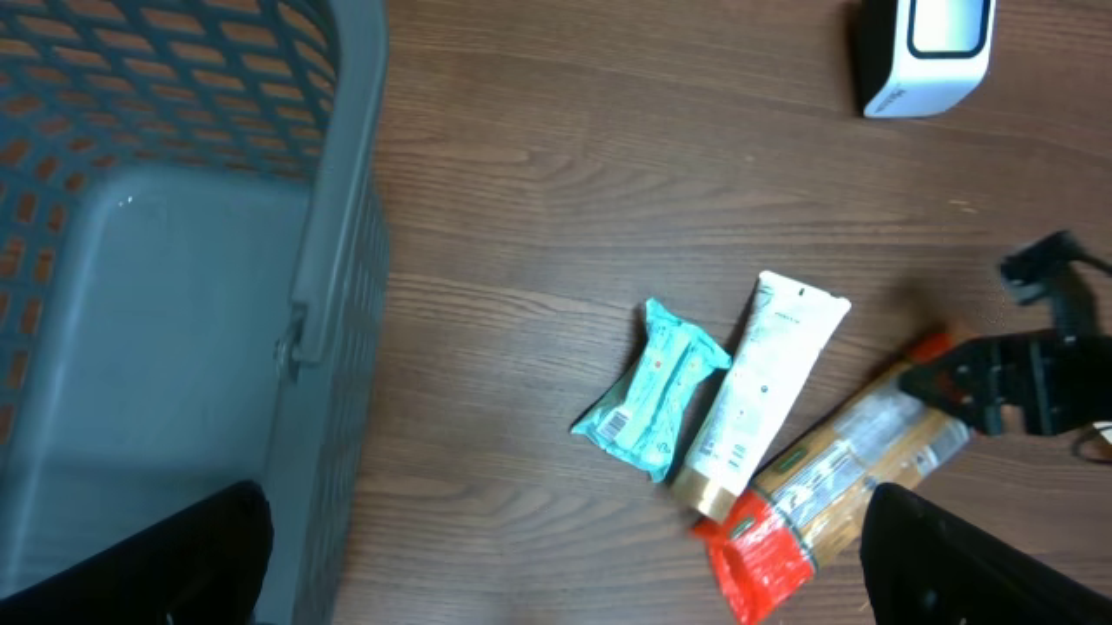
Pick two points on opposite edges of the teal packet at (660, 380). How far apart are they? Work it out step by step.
True size ≈ 12.2 cm
Opposite edges: (615, 457), (693, 325)
Size in the image = √((693 - 615)² + (457 - 325)²) = 153 px
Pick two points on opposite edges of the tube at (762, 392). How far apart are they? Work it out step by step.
True size ≈ 20.5 cm
Opposite edges: (711, 516), (807, 285)
Size in the image = √((807 - 711)² + (516 - 285)²) = 250 px
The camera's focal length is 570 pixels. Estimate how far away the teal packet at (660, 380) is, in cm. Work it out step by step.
Depth = focal length · true size / size in the image = 570 · 12.2 / 153 = 45.5 cm
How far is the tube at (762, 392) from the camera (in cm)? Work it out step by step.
Depth = focal length · true size / size in the image = 570 · 20.5 / 250 = 46.7 cm
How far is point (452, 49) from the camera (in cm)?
49.9
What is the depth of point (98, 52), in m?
0.289
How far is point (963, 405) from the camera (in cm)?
40.7
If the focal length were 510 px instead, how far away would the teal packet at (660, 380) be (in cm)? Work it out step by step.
Depth = focal length · true size / size in the image = 510 · 12.2 / 153 = 40.7 cm
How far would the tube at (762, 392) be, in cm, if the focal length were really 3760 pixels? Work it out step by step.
Depth = focal length · true size / size in the image = 3760 · 20.5 / 250 = 308.3 cm
